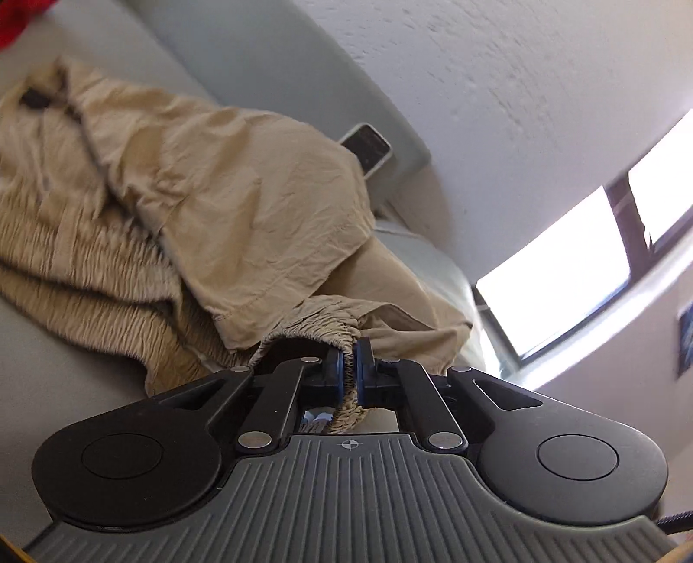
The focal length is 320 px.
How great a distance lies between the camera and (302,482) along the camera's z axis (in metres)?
0.048

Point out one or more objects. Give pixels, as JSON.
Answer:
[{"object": "bright window", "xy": [559, 303]}]

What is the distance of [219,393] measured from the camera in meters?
0.073

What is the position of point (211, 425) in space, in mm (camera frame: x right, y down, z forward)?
(-32, 33, 61)

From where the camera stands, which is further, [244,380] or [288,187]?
[288,187]

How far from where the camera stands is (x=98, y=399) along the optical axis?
4.28 inches

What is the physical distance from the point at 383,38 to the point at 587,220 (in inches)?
32.17

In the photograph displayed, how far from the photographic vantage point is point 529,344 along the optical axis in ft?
3.477

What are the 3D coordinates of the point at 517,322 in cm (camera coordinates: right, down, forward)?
(57.0, 16.1, 102.3)

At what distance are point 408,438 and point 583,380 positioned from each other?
131.4cm

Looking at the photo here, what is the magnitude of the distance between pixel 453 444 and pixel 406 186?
2.423ft

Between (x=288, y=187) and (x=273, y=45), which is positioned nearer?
(x=288, y=187)

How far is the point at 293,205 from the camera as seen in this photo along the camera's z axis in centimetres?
25.0

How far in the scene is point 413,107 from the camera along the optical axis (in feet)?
2.188

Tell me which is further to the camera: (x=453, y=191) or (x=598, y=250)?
(x=598, y=250)

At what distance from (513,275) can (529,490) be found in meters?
1.017

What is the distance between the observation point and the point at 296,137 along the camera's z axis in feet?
0.904

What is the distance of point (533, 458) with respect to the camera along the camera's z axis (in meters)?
0.050
